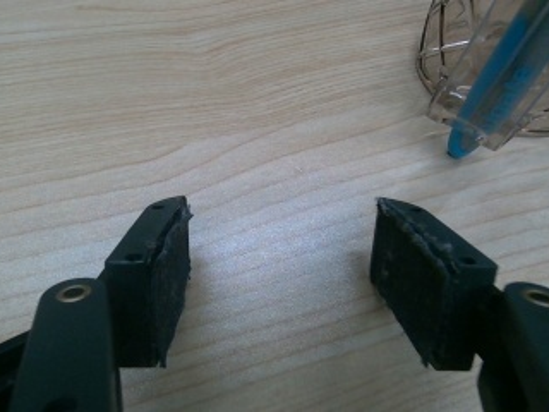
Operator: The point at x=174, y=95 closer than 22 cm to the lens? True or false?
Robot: True
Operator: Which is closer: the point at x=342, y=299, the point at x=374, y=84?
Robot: point at x=342, y=299
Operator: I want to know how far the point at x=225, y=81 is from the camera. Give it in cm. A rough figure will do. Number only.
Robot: 15
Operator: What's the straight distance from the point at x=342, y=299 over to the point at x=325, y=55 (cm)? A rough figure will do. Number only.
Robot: 10
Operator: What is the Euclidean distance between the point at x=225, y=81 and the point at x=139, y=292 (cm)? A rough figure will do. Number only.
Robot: 10
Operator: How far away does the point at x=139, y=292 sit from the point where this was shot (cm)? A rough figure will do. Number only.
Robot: 7
